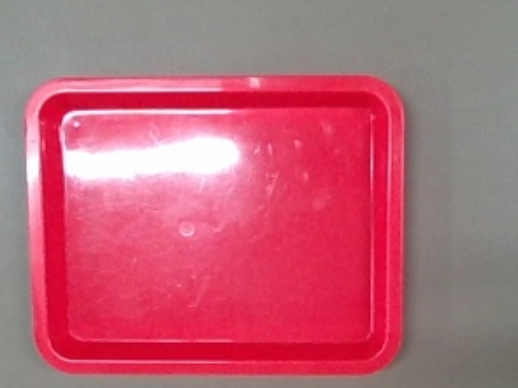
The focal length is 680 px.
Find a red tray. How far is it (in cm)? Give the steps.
Location: (216, 352)
Opposite edges: (28, 225), (404, 225)
Size in the image = 404 − 28 = 376 px
Actual size ≈ 33.6 cm
Distance from the camera = focal length × actual size / size in the image = 680 × 33.6 / 376 = 60.8 cm
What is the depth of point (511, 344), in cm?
64.4
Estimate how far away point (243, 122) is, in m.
0.621
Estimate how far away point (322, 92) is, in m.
0.590
